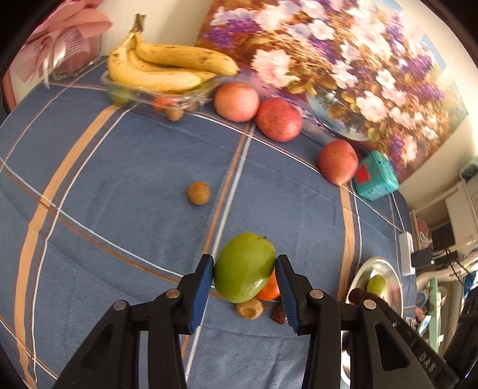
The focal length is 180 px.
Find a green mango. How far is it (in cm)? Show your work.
Position in the image: (243, 266)
Edges: (218, 255), (268, 280)
Span in pixels = √((268 − 218)² + (280 − 255)²) = 56 px
Actual span ≈ 3.6 cm
Distance from the camera = focal length × actual span ÷ span in pixels = 180 × 3.6 ÷ 56 = 11.6 cm
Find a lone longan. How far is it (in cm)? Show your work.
Position in the image: (198, 193)
Edges: (197, 181), (200, 205)
Span in pixels = √((200 − 197)² + (205 − 181)²) = 24 px
Actual span ≈ 2.6 cm
Distance from the camera = focal length × actual span ÷ span in pixels = 180 × 2.6 ÷ 24 = 19.5 cm
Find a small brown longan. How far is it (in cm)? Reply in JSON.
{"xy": [249, 308], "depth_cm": 16.2}
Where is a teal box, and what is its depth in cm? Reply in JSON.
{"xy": [376, 176], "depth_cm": 28.3}
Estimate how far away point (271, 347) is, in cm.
16.7
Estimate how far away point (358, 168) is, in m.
0.33
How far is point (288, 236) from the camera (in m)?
0.23
